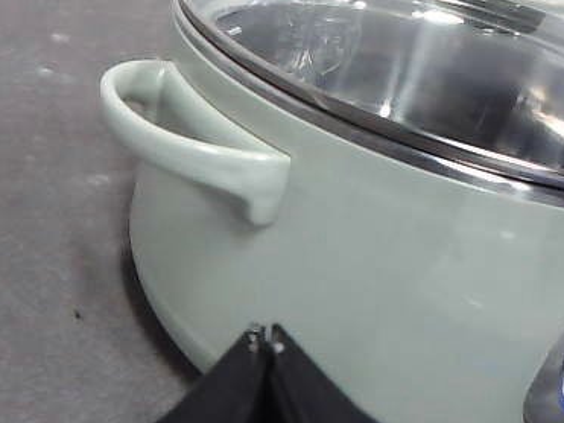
Query: What is the distance between the camera and the surface at (140, 41)?
Result: About 577 millimeters
Query: How far back from the lens is the steamer @ (376, 283)?
Result: About 192 millimeters
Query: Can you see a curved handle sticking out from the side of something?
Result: Yes, there is a curved handle on the left side of the pale green pot.
Query: Say which is nearer to the lens: the surface at (222, 372) or the surface at (396, 314).
Result: The surface at (222, 372)
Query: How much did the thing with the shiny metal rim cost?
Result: I can't tell its price from this photo.
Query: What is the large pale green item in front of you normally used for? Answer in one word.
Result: Cooking
